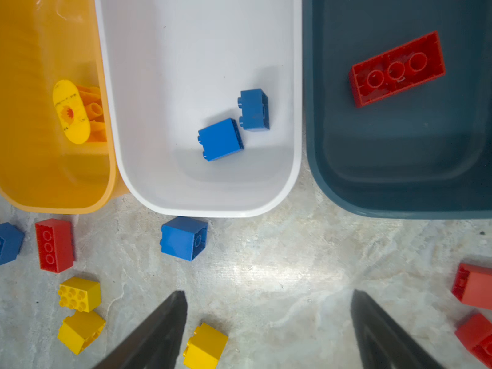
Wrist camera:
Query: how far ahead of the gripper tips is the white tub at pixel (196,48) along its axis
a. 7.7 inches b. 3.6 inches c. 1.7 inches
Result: a
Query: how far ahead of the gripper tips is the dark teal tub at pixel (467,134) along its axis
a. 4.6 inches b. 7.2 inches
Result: a
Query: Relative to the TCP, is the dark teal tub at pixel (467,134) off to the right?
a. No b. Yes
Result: b
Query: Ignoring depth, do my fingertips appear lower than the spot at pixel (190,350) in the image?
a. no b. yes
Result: a
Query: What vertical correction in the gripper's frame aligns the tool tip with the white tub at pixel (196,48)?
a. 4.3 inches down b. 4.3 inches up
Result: b
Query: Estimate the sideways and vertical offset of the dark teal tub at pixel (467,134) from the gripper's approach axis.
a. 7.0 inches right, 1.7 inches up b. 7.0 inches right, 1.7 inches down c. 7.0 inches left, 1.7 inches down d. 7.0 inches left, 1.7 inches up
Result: a
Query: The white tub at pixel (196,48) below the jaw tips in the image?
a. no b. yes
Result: a
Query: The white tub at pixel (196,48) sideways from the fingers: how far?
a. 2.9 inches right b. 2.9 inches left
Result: b
